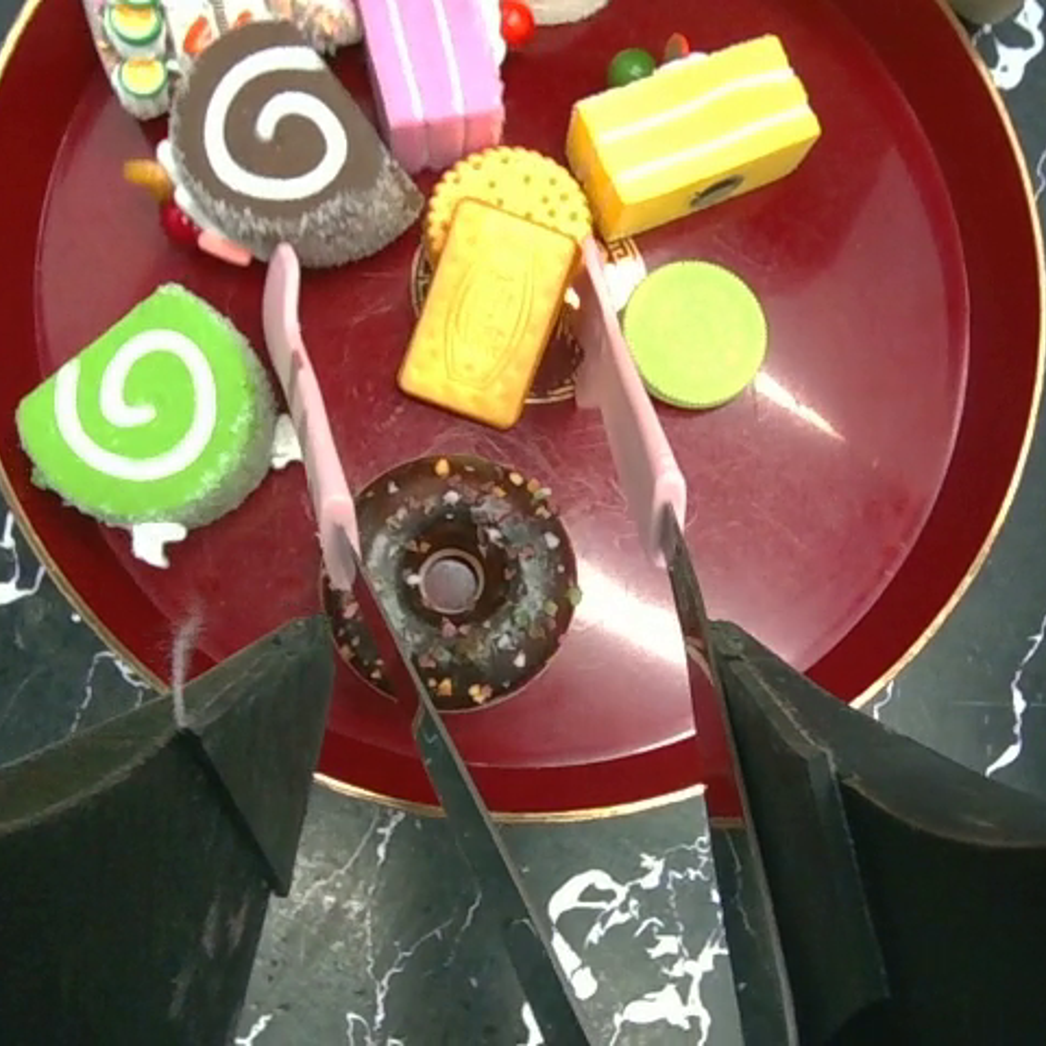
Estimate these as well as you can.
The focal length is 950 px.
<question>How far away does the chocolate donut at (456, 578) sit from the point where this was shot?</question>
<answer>The depth is 242 mm.</answer>
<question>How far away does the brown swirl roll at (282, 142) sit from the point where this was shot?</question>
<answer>The depth is 237 mm.</answer>
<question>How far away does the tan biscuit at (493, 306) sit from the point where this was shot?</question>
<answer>The depth is 256 mm.</answer>
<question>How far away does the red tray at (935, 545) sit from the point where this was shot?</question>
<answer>The depth is 280 mm.</answer>
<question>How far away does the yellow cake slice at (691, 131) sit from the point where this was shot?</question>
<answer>The depth is 264 mm.</answer>
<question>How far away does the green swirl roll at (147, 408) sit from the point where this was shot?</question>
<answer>The depth is 230 mm.</answer>
